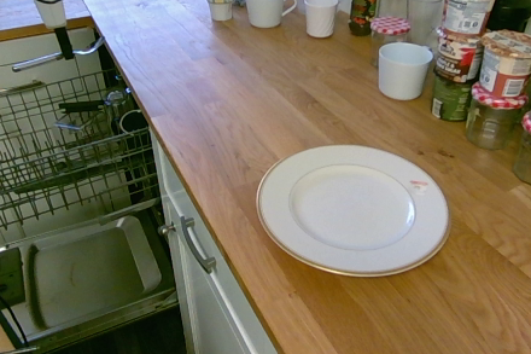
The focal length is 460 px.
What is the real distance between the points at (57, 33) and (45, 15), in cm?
10.4
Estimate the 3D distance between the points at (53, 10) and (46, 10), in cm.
1.2
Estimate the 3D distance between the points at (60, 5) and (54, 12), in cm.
1.7
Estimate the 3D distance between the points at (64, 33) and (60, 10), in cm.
10.8
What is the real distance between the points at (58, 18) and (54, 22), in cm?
0.9
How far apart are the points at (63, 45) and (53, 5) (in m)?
0.14
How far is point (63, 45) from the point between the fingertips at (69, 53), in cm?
2.9
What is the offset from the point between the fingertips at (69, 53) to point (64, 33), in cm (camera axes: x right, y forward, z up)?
0.9, -4.1, 3.6
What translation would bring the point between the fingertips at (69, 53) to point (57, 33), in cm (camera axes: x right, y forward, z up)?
-0.3, -4.7, 3.4
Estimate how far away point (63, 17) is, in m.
0.85
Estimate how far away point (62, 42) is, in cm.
95.5
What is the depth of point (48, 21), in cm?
84.5
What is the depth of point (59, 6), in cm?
84.2
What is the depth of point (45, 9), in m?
0.83
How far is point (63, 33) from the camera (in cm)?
94.3
